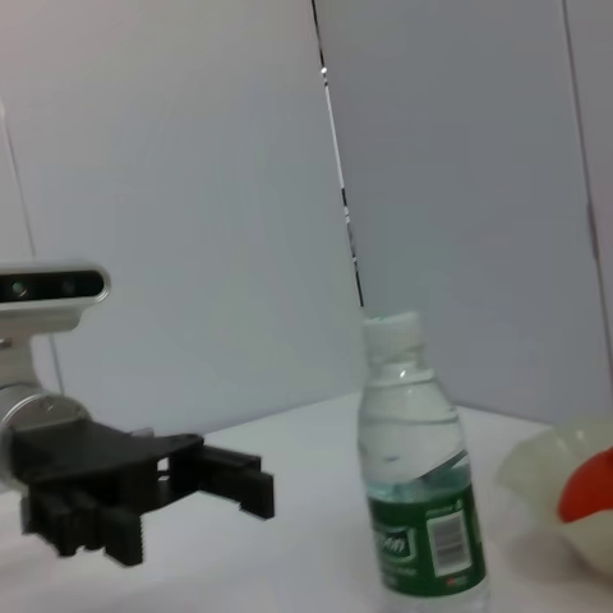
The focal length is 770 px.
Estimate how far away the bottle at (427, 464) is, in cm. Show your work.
Actual size ~ 5.8 cm
Edges: (361, 475), (467, 458)
Size in pixels = sqrt((467 - 361)**2 + (475 - 458)**2) = 107 px
Distance = focal length * actual size / size in pixels = 770 * 5.8 / 107 = 41.7 cm
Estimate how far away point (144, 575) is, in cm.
57.1
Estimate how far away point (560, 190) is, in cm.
69.5
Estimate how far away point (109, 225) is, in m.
0.907
